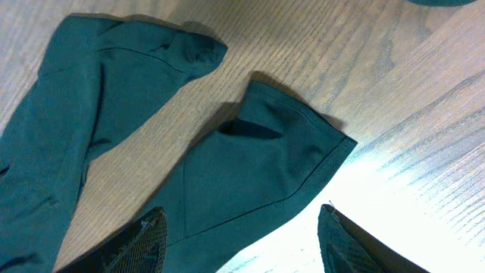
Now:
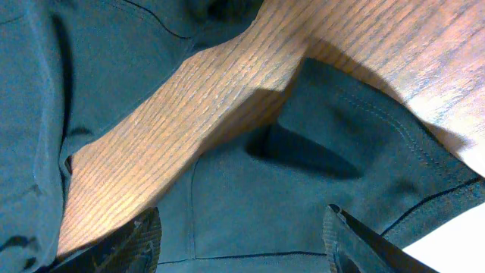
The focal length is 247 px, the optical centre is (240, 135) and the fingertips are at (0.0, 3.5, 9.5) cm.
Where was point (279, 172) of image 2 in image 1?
[240, 147]
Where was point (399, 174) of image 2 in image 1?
[308, 141]
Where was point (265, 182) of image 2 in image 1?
[233, 153]
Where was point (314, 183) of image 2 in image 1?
[261, 151]
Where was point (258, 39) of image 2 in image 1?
[224, 73]
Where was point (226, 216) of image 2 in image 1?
[207, 190]
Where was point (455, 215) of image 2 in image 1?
[341, 162]
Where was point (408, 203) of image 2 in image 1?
[316, 159]
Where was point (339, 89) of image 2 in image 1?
[268, 95]
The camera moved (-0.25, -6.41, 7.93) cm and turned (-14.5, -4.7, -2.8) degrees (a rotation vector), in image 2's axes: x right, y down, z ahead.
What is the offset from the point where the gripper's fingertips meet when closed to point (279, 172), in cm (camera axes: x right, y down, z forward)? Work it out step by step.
Same point in image 1: (240, 147)
Lens distortion: small
Without the rotation = (240, 147) rotated by (14.5, 4.7, 2.8) degrees = (262, 84)
Shift in y = 84 − 172 = -88 px
Pixels from centre = 84 − 135 = -51 px
Depth = (focal length × move down − pixels from centre × move ahead) ÷ shift = (247 × (-6.41) − (-51) × 7.93) ÷ (-88) = (-1583.27 − (-404.43)) ÷ (-88) = -1178.84 ÷ (-88) = 13.4 cm
Right of the camera = (x − centre x) × depth ÷ focal length = (279 − 240) × 13.4 ÷ 247 = 2.1 cm
Down from the camera = (y − centre y) × depth ÷ focal length = (172 − 135) × 13.4 ÷ 247 = 2.0 cm
Offset = (right, down, depth) − fingertips = (2.1, 2.0, 13.4) − (0.0, 3.5, 9.5) = (2.1, -1.5, 3.9) cm
Between the fingers? no
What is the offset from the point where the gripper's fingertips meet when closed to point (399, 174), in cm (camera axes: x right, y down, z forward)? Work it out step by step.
Same point in image 1: (308, 141)
Lens distortion: small
Without the rotation = (308, 141) rotated by (14.5, 4.7, 2.8) degrees = (334, 81)
Shift in y = 81 − 174 = -93 px
Pixels from centre = 81 − 135 = -54 px
Depth = (focal length × move down − pixels from centre × move ahead) ÷ shift = (247 × (-6.41) − (-54) × 7.93) ÷ (-93) = (-1583.27 − (-428.22)) ÷ (-93) = -1155.05 ÷ (-93) = 12.4 cm
Right of the camera = (x − centre x) × depth ÷ focal length = (399 − 240) × 12.4 ÷ 247 = 8.0 cm
Down from the camera = (y − centre y) × depth ÷ focal length = (174 − 135) × 12.4 ÷ 247 = 2.0 cm
Offset = (right, down, depth) − fingertips = (8.0, 2.0, 12.4) − (0.0, 3.5, 9.5) = (8.0, -1.5, 2.9) cm
Between the fingers? no
